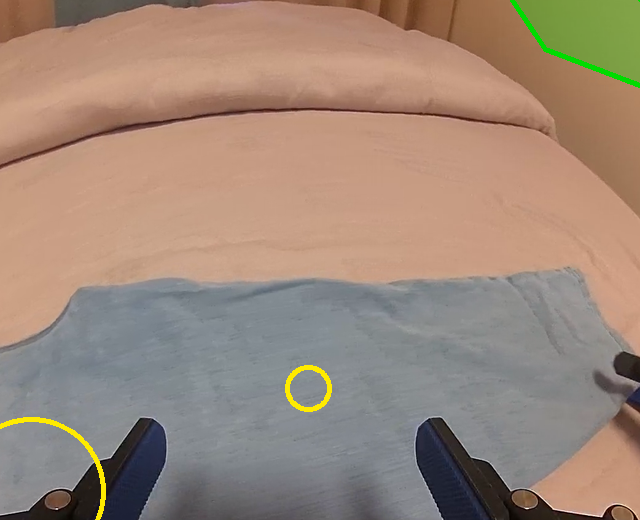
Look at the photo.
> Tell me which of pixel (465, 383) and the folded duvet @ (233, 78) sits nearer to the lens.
pixel (465, 383)
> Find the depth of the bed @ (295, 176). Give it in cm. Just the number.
39.0
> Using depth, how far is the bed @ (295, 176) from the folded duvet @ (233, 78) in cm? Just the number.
20.2
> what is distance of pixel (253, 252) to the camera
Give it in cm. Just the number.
29.4
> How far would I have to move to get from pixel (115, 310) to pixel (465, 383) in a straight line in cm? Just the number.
23.6
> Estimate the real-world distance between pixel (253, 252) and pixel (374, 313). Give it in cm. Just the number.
10.5
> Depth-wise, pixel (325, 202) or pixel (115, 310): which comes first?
pixel (115, 310)
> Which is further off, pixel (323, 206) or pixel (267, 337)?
pixel (323, 206)
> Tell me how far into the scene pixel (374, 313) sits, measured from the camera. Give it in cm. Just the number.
25.9
